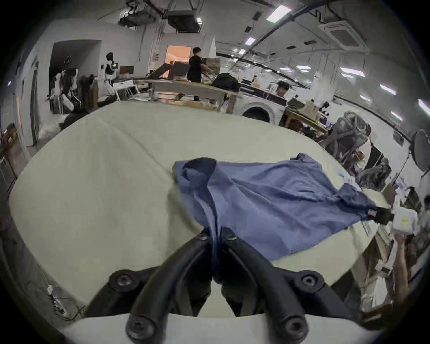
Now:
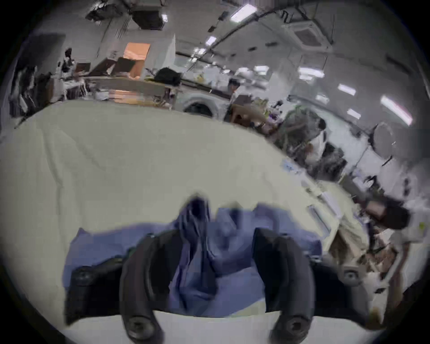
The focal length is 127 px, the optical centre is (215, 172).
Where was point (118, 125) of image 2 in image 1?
[207, 131]
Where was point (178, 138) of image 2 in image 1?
[260, 147]
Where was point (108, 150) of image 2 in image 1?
[216, 156]
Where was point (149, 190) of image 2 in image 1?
hidden
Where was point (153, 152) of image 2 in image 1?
[251, 159]
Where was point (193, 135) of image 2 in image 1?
[268, 144]
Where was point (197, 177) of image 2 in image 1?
hidden
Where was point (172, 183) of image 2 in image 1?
hidden
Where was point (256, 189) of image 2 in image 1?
hidden
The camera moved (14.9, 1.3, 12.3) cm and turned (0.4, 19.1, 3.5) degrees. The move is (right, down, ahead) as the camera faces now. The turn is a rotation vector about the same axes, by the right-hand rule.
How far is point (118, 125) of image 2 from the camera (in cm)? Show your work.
Match in image 1: (207, 131)
Lens distortion: too large to triangulate
Estimated depth ~ 37.2 cm
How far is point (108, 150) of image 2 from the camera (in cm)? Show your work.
Match in image 1: (216, 156)
Lens distortion: too large to triangulate
Estimated depth ~ 25.0 cm
